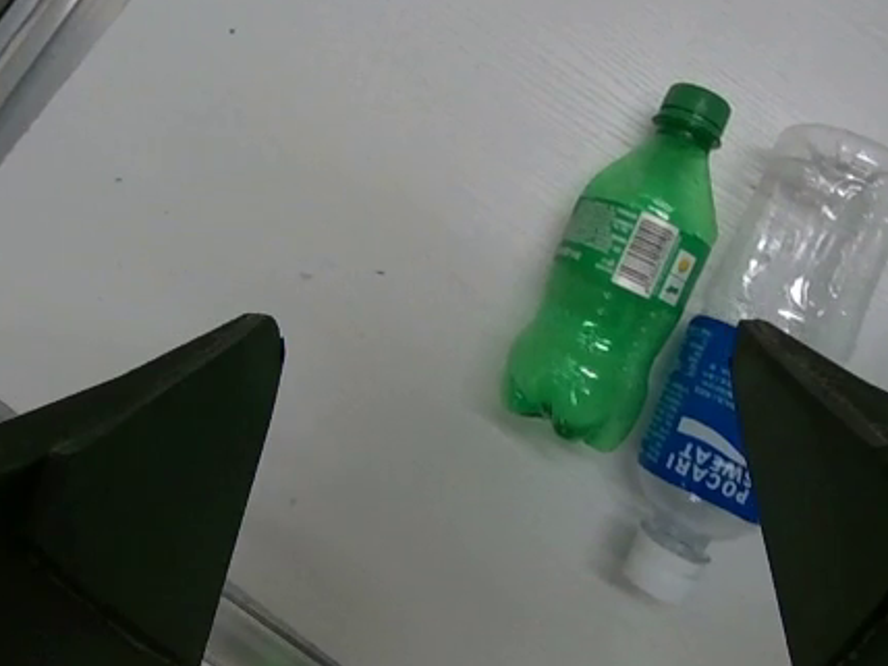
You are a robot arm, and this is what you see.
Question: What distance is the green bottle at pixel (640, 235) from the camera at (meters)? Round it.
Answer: The green bottle at pixel (640, 235) is at a depth of 0.32 m.

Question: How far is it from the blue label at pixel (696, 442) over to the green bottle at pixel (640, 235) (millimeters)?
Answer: A string stretched from the blue label at pixel (696, 442) to the green bottle at pixel (640, 235) would measure 85 mm.

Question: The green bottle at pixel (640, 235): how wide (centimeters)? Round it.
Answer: The true width of the green bottle at pixel (640, 235) is 6 cm.

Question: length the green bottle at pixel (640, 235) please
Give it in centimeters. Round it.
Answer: The span of the green bottle at pixel (640, 235) along its longest direction is 16 cm.

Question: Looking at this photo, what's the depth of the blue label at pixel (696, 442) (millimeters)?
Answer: The blue label at pixel (696, 442) has a depth from the camera of 324 mm.

